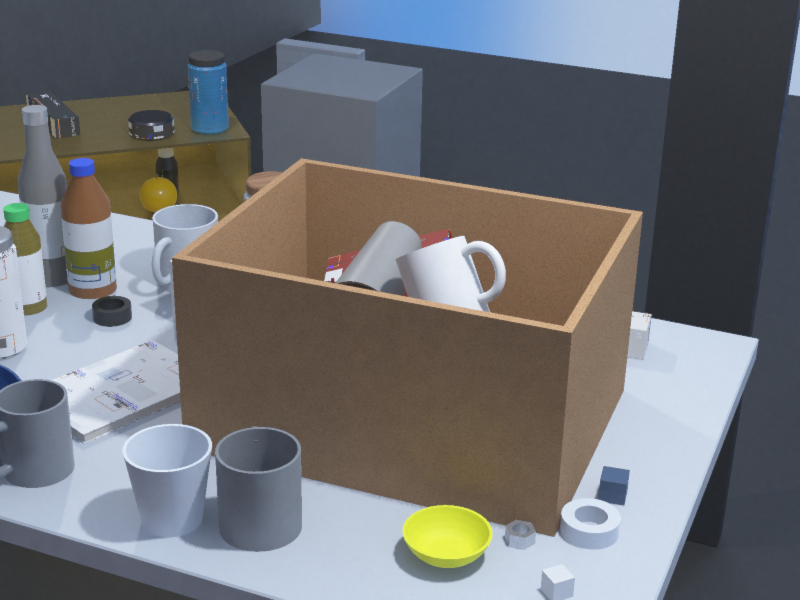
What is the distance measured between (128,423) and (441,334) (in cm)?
40.7

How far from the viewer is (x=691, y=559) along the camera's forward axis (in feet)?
9.11

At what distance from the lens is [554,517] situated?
128.2cm

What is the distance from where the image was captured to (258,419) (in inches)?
53.69

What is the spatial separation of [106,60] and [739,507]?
307.8cm

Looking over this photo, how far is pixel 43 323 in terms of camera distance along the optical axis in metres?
1.66

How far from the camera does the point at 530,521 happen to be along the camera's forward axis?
1.29 m

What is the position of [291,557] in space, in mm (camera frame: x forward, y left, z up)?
(1256, 100, -238)

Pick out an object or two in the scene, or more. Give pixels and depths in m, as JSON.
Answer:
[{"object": "book", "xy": [121, 390], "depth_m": 1.498}]

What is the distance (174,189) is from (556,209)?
1326 millimetres

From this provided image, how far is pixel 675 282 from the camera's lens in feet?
8.54

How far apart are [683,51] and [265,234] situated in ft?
3.91

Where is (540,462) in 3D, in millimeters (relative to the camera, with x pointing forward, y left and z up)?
(1262, -131, -151)

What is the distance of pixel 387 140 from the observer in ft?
13.01

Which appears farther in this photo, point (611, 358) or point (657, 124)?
point (657, 124)

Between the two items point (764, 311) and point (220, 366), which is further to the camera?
point (764, 311)

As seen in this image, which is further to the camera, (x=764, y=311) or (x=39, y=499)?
(x=764, y=311)

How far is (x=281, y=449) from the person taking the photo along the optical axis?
1297 mm
